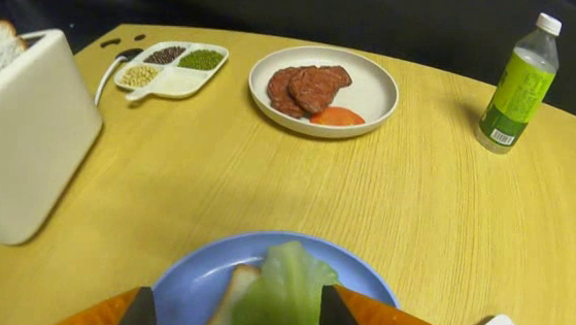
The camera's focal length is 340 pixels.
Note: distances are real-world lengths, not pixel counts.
Distance (point (255, 173), point (443, 5)): 18.6 in
est. distance point (115, 190) to point (482, 176): 16.9 in
depth reading for point (233, 286): 9.4 in
depth excess of point (115, 190) over point (210, 260): 2.6 in
point (255, 173) depth (from camera): 14.0 in
farther item, point (482, 176) vs point (481, 299): Point (482, 176)
